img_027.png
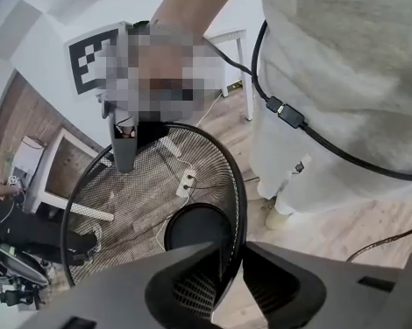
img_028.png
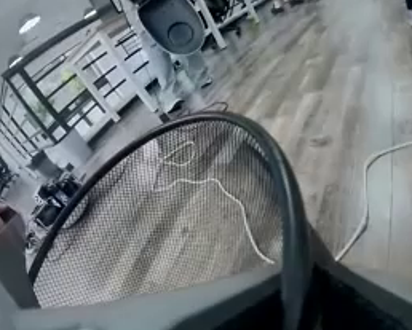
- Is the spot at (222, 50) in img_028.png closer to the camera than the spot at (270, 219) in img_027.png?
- nope
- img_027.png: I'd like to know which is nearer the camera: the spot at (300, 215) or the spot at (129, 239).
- the spot at (300, 215)
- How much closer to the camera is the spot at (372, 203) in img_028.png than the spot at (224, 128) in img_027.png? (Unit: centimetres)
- 72.0 cm
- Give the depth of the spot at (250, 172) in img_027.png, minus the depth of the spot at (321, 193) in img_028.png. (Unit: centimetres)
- 31.8 cm
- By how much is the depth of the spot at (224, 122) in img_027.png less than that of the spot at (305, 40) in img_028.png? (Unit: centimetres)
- 32.0 cm
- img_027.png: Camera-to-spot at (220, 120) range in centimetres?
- 127.3 cm
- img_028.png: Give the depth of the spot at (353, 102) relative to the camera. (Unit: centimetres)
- 77.7 cm
